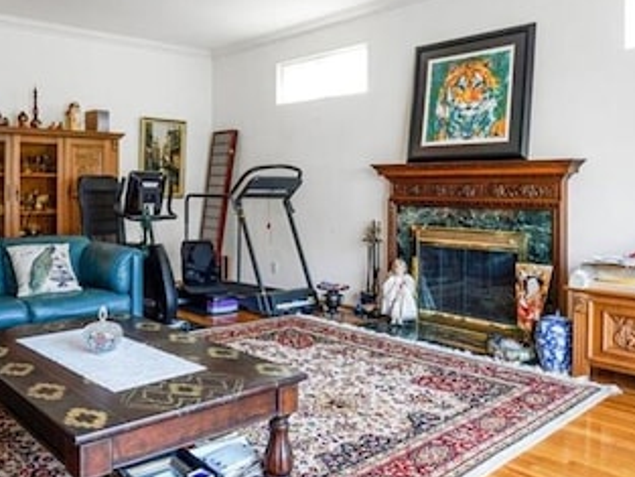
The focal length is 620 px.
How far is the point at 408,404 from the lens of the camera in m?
3.32

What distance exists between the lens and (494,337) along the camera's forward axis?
462cm

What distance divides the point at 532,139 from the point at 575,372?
1687mm

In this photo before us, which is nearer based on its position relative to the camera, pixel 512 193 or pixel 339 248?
pixel 512 193

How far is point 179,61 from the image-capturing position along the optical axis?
7019mm

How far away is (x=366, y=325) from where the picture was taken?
5132 millimetres

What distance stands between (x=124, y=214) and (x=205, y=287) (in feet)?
3.52

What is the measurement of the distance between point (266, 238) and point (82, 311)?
127 inches

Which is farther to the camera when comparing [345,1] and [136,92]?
[136,92]

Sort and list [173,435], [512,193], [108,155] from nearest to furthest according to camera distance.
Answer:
[173,435] < [512,193] < [108,155]

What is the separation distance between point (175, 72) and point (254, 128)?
1177 mm

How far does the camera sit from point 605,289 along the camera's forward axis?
12.6 ft

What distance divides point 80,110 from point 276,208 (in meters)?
2.27

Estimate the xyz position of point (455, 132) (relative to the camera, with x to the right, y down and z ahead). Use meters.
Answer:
(1.03, -0.82, 5.03)

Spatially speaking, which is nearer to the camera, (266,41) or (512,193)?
(512,193)

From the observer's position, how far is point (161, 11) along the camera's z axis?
5.51 meters

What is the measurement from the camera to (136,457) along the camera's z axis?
72.2 inches

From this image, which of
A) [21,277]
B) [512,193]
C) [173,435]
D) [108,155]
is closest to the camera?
[173,435]

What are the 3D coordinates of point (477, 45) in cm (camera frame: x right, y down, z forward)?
(117, -145, 494)

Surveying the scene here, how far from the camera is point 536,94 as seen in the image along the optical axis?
15.4ft

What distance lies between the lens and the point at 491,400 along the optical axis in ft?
11.3

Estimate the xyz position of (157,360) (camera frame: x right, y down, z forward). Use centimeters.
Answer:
(-65, 49, 243)

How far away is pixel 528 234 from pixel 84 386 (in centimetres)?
350
